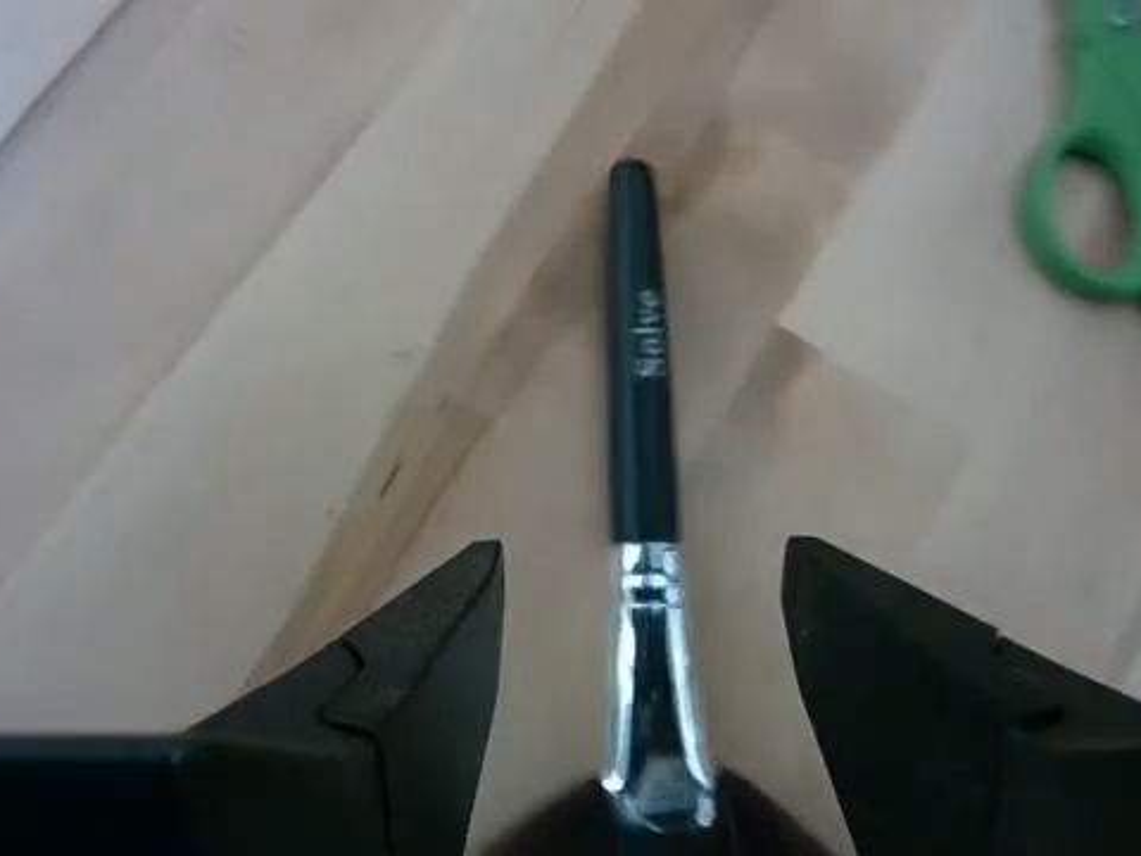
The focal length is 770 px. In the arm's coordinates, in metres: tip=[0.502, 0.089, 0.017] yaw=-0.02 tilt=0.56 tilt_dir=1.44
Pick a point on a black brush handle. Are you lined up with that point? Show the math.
Black brush handle: at (643, 431)
Where the gripper would land: (629, 575)
Gap right in the image ≈ 0.002 m
Gap up in the image ≈ 0.025 m
Image right, in the arm's axes = (cos(yaw), sin(yaw)) = (cos(-0.02), sin(-0.02)) = (1.000, -0.020)
Image up, in the arm's axes = (-sin(yaw), cos(yaw)) = (0.020, 1.000)
Move = gap right * image right + gap up * image up = 0.002 * (1.000, -0.020) + 0.025 * (0.020, 1.000) = (0.003, 0.025) m
New position = tip + move = (0.502, 0.089) + (0.003, 0.025) = (0.505, 0.114) m
Distance to move = sqrt(0.003^2 + 0.025^2) = 0.025 m
Lined up (within 0.02 m)? 0.025 >= 0.02, so no
